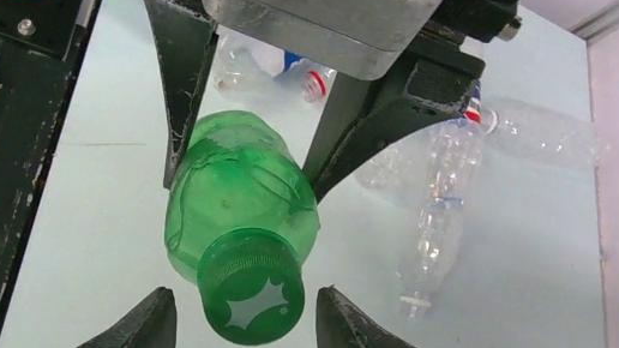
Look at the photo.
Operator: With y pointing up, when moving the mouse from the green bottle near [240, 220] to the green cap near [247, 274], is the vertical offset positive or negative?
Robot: Negative.
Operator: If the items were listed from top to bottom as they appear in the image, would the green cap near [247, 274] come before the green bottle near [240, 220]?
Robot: No.
